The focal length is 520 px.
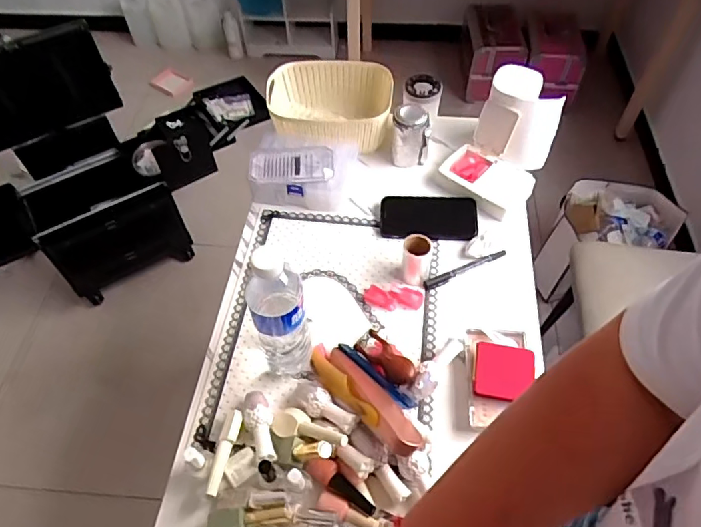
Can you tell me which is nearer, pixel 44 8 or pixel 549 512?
pixel 549 512

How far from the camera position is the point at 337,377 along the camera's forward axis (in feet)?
2.08

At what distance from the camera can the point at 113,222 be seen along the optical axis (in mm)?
1446

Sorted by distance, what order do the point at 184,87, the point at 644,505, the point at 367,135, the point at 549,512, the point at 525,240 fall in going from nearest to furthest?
the point at 644,505, the point at 549,512, the point at 525,240, the point at 367,135, the point at 184,87

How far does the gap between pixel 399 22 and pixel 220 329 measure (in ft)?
6.33

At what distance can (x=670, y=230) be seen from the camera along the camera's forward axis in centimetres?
145.7

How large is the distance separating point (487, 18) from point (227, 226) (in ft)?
4.48

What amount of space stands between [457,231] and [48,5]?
87.91 inches

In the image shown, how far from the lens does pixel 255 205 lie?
2.840ft

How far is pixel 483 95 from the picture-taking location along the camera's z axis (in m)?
2.11

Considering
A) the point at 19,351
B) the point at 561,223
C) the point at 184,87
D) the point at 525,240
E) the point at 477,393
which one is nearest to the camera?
the point at 477,393

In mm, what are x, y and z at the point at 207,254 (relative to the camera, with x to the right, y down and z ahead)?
(-464, -28, 1696)

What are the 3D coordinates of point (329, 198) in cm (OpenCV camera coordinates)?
(-3.4, -10.3, 82.3)

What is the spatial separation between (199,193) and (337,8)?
104.5 cm

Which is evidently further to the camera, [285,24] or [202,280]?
[285,24]

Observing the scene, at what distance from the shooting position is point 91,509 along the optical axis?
127.6 centimetres

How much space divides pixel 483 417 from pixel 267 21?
2054 mm

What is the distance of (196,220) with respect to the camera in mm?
1601

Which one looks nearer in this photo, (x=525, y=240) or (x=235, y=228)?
(x=525, y=240)

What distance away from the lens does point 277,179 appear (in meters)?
0.81

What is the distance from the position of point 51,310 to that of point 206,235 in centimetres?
53.8

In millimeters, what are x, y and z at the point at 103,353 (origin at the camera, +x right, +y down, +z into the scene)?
(-809, 292, 1718)

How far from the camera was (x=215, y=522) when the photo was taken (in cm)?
56.1
